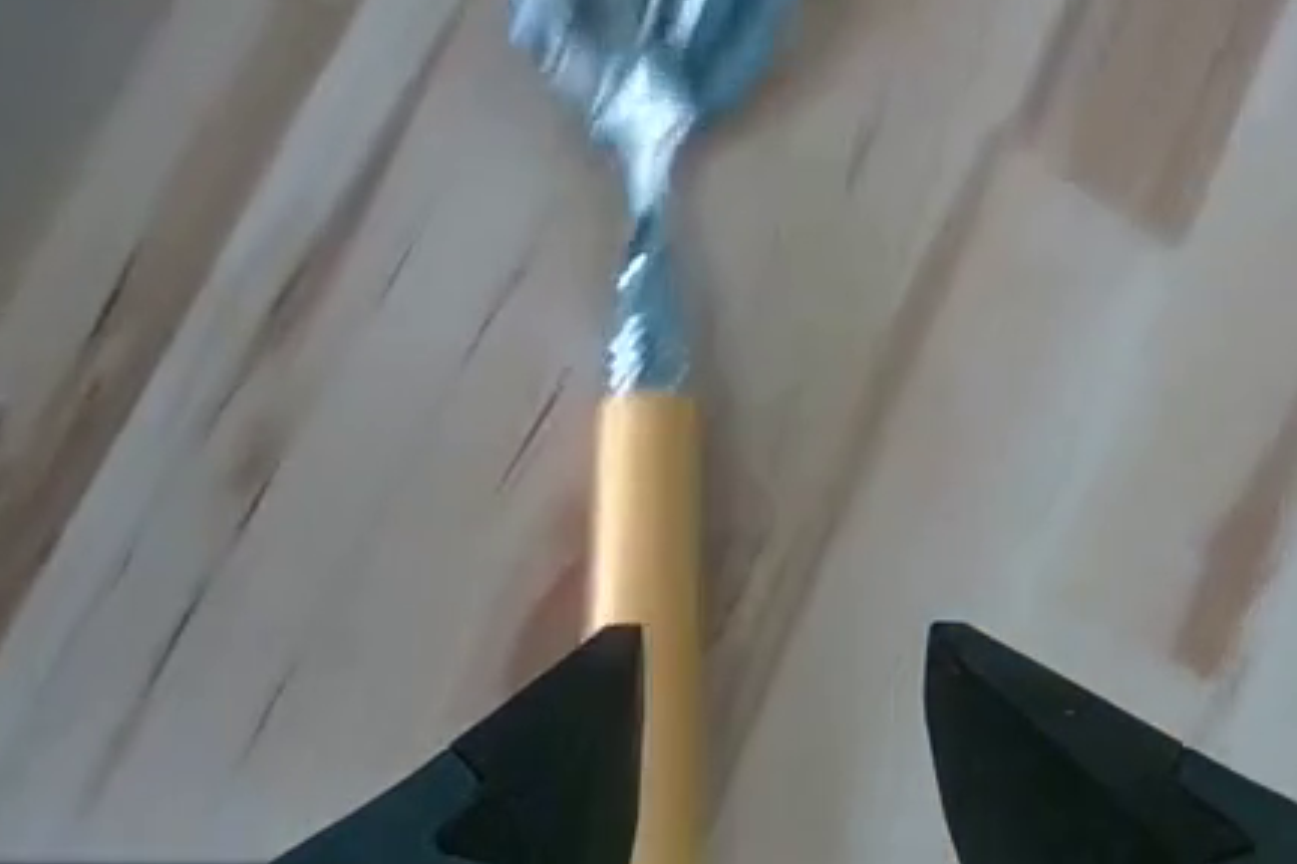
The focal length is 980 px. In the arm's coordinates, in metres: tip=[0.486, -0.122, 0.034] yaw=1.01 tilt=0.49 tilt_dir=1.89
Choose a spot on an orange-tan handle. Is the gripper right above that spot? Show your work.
Orange-tan handle: pixel (645, 588)
Going straight down, the gripper lands at: (704, 639)
Offset right in the image: about -0.009 m
Offset up in the image: about 0.009 m
Image right, in the arm's axes = (cos(yaw), sin(yaw)) = (cos(1.01), sin(1.01)) = (0.532, 0.847)
Image up, in the arm's axes = (-sin(yaw), cos(yaw)) = (-0.847, 0.532)
Move = offset right * image right + offset up * image up = -0.009 * (0.532, 0.847) + 0.009 * (-0.847, 0.532) = (-0.012, -0.003) m
Goal = tip + move = (0.486, -0.122) + (-0.012, -0.003) = (0.474, -0.125) m
Length of the move = sqrt((-0.012)^2 + (-0.003)^2) = 0.012 m
Lined up (within 0.02 m)? 0.012 < 0.02, so yes
